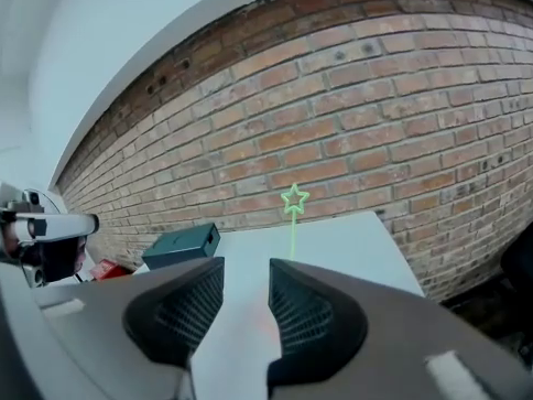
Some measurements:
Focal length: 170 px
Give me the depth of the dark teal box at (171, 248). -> 49.1 centimetres
